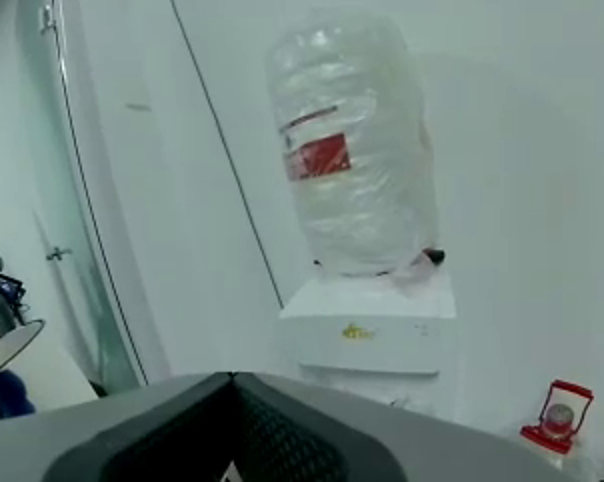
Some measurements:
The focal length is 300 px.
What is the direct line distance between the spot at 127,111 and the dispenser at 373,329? It comes to 82.9cm.
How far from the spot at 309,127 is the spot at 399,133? That's roughly 14.0cm.
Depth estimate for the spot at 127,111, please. I'd estimate 72.1cm.
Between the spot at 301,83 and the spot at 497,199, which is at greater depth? The spot at 497,199.
